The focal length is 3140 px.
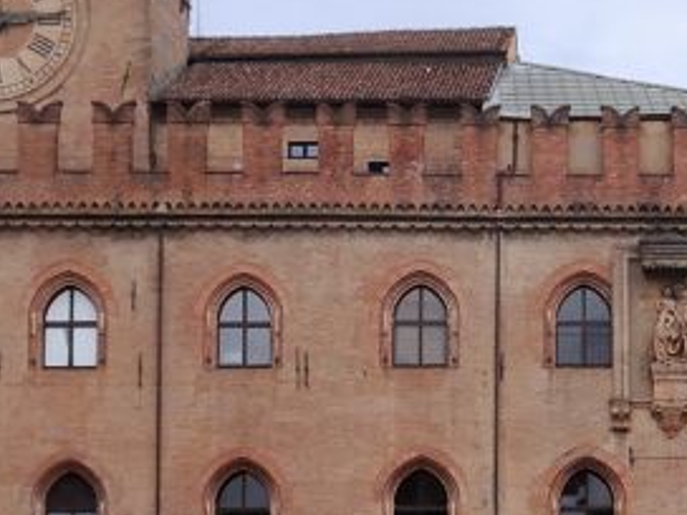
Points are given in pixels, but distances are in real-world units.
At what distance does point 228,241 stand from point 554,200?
17.6 feet

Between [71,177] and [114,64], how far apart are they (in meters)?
2.65

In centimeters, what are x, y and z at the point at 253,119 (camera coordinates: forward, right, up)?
(5226, -144, 226)

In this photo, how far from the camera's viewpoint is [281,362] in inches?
2031

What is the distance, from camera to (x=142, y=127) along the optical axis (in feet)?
172

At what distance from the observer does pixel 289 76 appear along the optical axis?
184 ft

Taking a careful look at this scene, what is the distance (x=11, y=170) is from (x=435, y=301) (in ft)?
23.7

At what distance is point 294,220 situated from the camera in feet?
170

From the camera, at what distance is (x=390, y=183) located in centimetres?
5192

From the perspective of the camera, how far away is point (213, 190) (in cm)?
5218

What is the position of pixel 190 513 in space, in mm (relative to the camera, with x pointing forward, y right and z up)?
(51229, -2426, -4123)

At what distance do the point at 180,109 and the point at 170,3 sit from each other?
12.5ft

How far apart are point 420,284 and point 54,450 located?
254 inches

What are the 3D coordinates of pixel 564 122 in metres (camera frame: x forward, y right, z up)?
(51.90, 3.63, 2.24)

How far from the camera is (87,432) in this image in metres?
51.7

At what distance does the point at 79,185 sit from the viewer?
172ft

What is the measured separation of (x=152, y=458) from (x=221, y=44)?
10323mm

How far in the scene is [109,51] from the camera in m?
54.1
